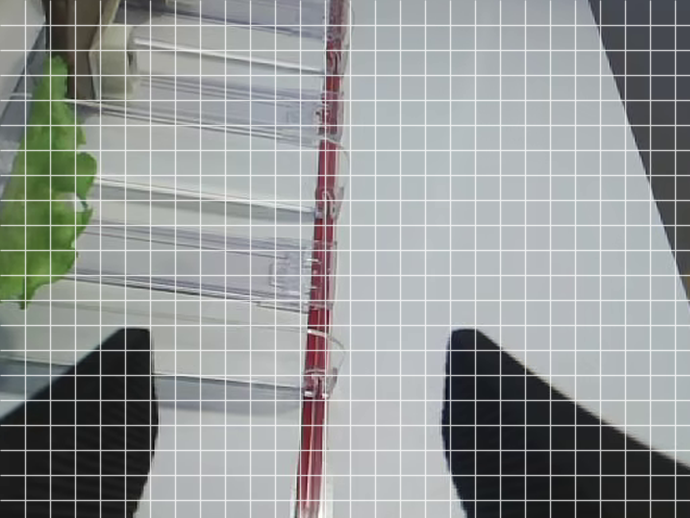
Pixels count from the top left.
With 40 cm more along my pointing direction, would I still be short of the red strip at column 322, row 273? No
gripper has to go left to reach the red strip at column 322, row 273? No
